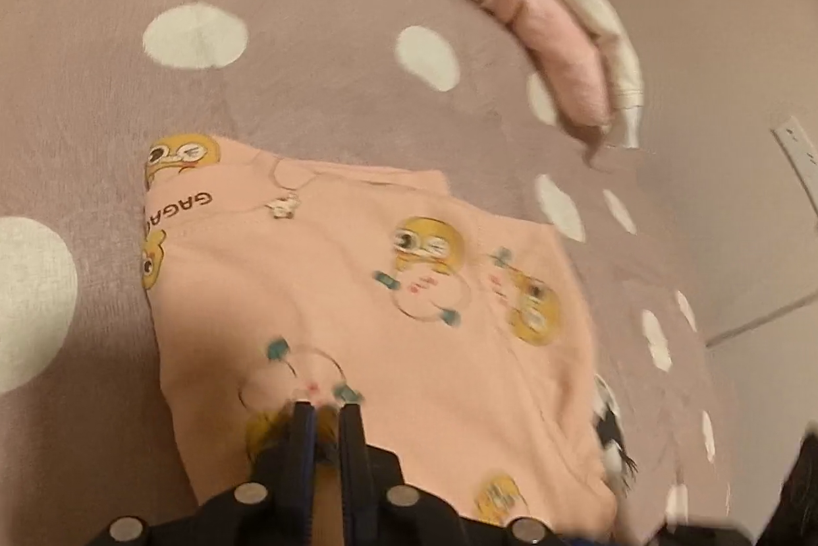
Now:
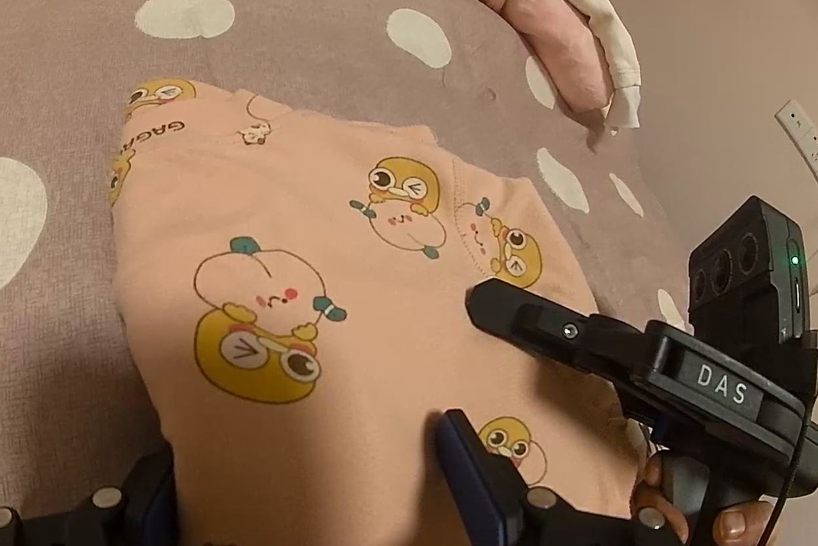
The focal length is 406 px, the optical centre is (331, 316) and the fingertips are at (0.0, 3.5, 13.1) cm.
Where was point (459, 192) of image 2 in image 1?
[480, 245]
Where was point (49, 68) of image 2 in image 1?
[57, 104]
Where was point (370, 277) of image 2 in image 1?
[393, 358]
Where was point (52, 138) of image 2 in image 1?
[70, 194]
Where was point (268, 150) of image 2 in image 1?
[296, 224]
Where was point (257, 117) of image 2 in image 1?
[283, 185]
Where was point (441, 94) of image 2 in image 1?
[449, 120]
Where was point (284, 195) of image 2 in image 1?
[315, 276]
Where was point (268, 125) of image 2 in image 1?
[295, 196]
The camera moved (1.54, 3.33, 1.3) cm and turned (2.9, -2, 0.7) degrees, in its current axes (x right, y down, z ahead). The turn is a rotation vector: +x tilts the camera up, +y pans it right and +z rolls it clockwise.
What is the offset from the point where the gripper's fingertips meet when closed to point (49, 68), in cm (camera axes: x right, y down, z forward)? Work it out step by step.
Match in image 1: (57, 104)
Lens distortion: too large to triangulate
Estimated depth ≈ 14.4 cm
Right of the camera ≈ -14.8 cm
Down from the camera ≈ -13.0 cm
Offset = (right, down, depth) - fingertips = (-14.8, -13.0, 14.4) - (0.0, 3.5, 13.1) = (-14.8, -16.5, 1.3) cm
Between the fingers? no
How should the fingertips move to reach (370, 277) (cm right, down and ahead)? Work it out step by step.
Match in image 1: (393, 358)
Lens distortion: small
Corrected for the turn = (393, 358) rotated by (-2.9, 2, -0.7) degrees = (409, 378)
Parallax in y = 378 - 277 = 101 px
Pixels from centre = 378 - 316 = 62 px
Depth = (focal length × move down - pixels from centre × move ahead) / parallax = (406 × 3.33 - 62 × 1.3) / 101 = (1351.98 - 80.6) / 101 = 1271.38 / 101 = 12.6 cm
Right of the camera = (x - centre x) × depth / focal length = (370 - 331) × 12.6 / 406 = 1.2 cm
Down from the camera = (y - centre y) × depth / focal length = (277 - 316) × 12.6 / 406 = -1.2 cm
Offset = (right, down, depth) - fingertips = (1.2, -1.2, 12.6) - (0.0, 3.5, 13.1) = (1.2, -4.7, -0.5) cm
Between the fingers? no
